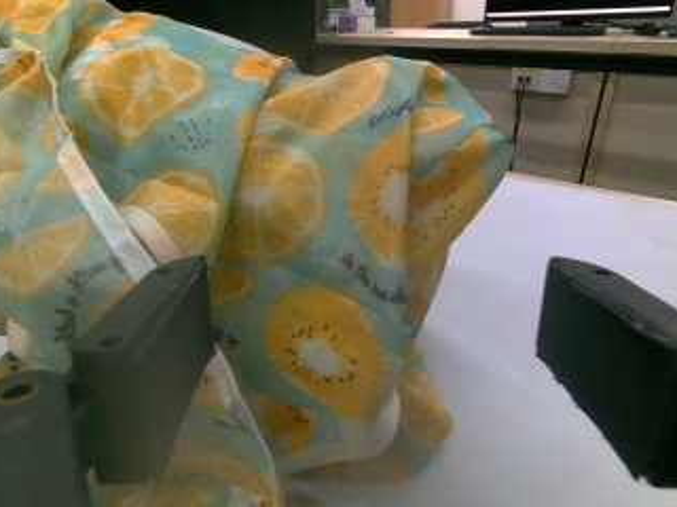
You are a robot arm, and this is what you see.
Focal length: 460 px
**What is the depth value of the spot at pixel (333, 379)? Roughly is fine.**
0.15 metres

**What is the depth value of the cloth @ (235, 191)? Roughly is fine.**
0.16 metres

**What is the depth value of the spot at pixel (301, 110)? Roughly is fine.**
0.16 metres

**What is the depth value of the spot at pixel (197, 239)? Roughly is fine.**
0.14 metres

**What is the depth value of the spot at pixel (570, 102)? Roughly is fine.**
1.39 metres

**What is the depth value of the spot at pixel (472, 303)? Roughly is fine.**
0.32 metres

